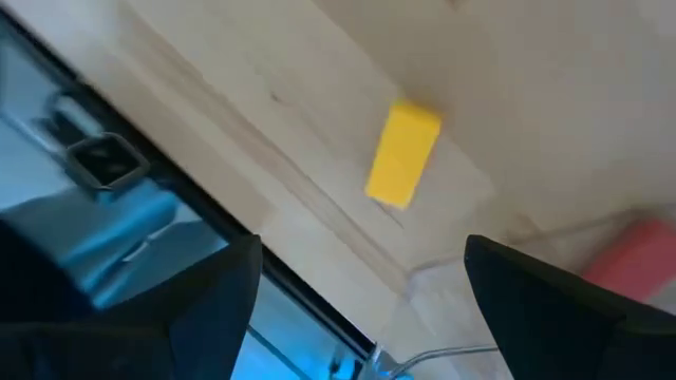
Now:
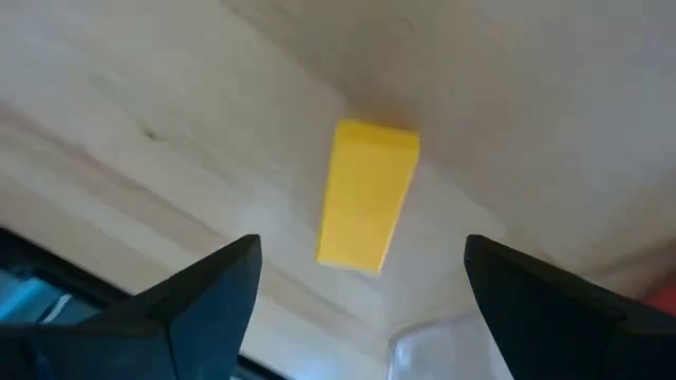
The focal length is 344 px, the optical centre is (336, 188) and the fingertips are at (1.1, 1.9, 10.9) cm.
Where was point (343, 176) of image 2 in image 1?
[391, 138]
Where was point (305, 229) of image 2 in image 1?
[360, 173]
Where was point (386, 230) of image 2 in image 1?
[413, 179]
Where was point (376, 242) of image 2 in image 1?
[405, 186]
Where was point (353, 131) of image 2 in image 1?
[401, 108]
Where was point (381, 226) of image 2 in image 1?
[410, 175]
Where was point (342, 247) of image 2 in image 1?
[383, 187]
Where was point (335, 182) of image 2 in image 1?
[385, 141]
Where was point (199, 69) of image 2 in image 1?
[313, 58]
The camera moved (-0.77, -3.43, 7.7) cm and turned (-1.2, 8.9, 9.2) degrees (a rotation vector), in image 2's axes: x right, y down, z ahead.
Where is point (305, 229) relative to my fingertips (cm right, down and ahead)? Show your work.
Match in image 1: (360, 173)
Lens distortion: small
Without the rotation = (360, 173) rotated by (1.2, -8.9, -9.2) degrees = (303, 166)
Shift in y = 166 − 229 = -63 px
Pixels from centre = 166 − 188 = -22 px
Depth = (focal length × move down − pixels from centre × move ahead) ÷ shift = (344 × (-3.43) − (-22) × 7.7) ÷ (-63) = (-1179.92 − (-169.4)) ÷ (-63) = -1010.52 ÷ (-63) = 16.0 cm
Right of the camera = (x − centre x) × depth ÷ focal length = (305 − 336) × 16.0 ÷ 344 = -1.4 cm
Down from the camera = (y − centre y) × depth ÷ focal length = (229 − 188) × 16.0 ÷ 344 = 1.9 cm
From the fingertips = (right, down, depth) − fingertips = (-1.4, 1.9, 16.0) − (1.1, 1.9, 10.9) = (-2.5, 0.0, 5.1) cm
Is that point where the fingertips would close? no
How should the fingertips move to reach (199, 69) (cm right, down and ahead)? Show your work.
Match in image 1: (313, 58)
Lens distortion: small
Without the rotation = (313, 58) rotated by (1.2, -8.9, -9.2) degrees = (236, 56)
Shift in x = 236 − 199 = 37 px
Pixels from centre = 236 − 336 = -100 px
Depth = (focal length × move right − pixels from centre × move ahead) ÷ shift = (344 × (-0.77) − (-100) × 7.7) ÷ 37 = (-264.88 − (-770)) ÷ 37 = 505.12 ÷ 37 = 13.7 cm
Right of the camera = (x − centre x) × depth ÷ focal length = (199 − 336) × 13.7 ÷ 344 = -5.5 cm
Down from the camera = (y − centre y) × depth ÷ focal length = (69 − 188) × 13.7 ÷ 344 = -4.7 cm
From the fingertips = (right, down, depth) − fingertips = (-5.5, -4.7, 13.7) − (1.1, 1.9, 10.9) = (-6.6, -6.6, 2.8) cm
Is that point where the fingertips would close? no
